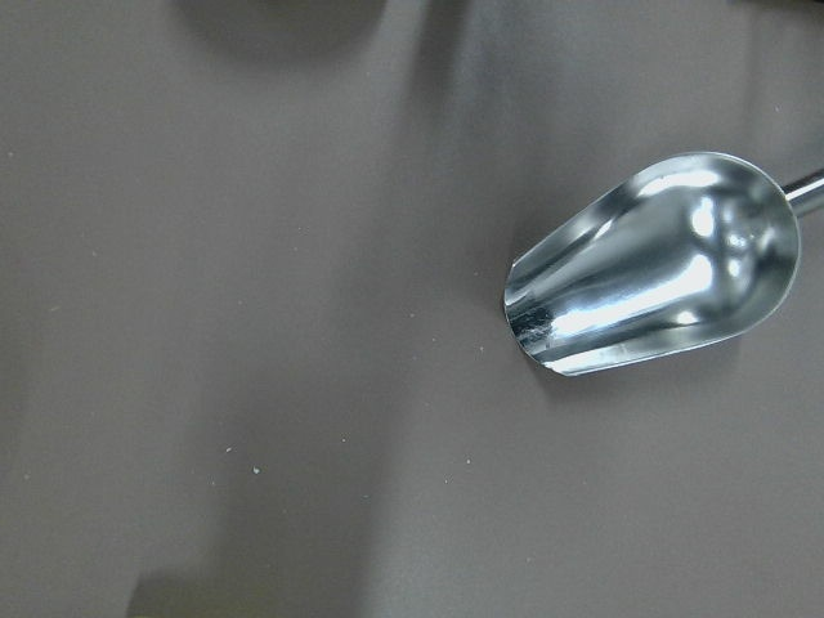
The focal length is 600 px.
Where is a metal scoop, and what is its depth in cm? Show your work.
Pixel: (679, 260)
Edges: (505, 297), (797, 224)
Size in pixels = √((797 - 505)² + (297 - 224)²) = 301 px
Actual size ≈ 15.1 cm
Distance from the camera = focal length · actual size / size in pixels = 600 · 15.1 / 301 = 30.1 cm
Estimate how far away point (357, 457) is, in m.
0.330
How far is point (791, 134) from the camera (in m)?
0.344
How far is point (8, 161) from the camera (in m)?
0.352
